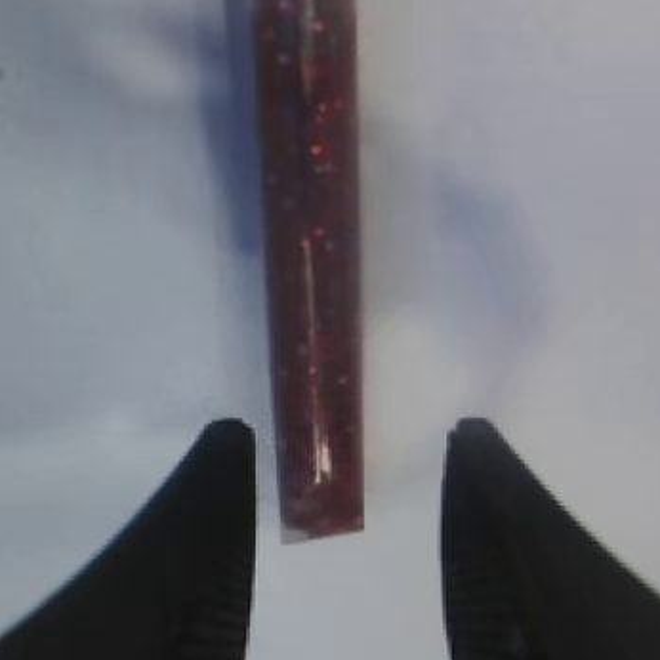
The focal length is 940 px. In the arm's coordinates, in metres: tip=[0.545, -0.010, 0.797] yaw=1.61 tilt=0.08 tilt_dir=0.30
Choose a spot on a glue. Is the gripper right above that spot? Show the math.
Glue: at (306, 193)
Going straight down, the gripper lands at: (347, 384)
Offset right in the picture: about -0.006 m
Offset up in the picture: about 0.031 m
Picture right, in the arm's axes = (cos(yaw), sin(yaw)) = (cos(1.61), sin(1.61)) = (-0.039, 0.999)
Picture up, in the arm's axes = (-sin(yaw), cos(yaw)) = (-0.999, -0.039)
Move = offset right * picture right + offset up * picture up = -0.006 * (-0.039, 0.999) + 0.031 * (-0.999, -0.039) = (-0.031, -0.007) m
Target = tip + move = (0.545, -0.010) + (-0.031, -0.007) = (0.514, -0.017) m
Length of the move = sqrt((-0.031)^2 + (-0.007)^2) = 0.032 m
Lined up (within 0.02 m)? 0.032 >= 0.02, so no
